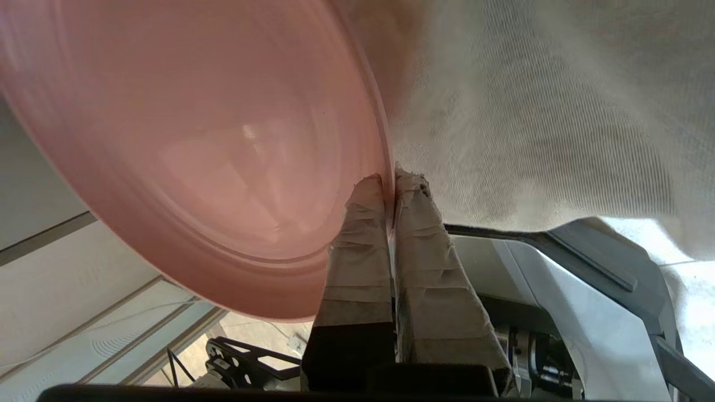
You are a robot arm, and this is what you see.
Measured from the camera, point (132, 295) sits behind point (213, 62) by 144.9 cm.
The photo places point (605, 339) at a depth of 40.9 cm.
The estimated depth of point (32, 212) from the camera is 41.6 cm.
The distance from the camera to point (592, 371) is 43.5 cm.
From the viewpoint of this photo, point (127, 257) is 161.3 cm away.
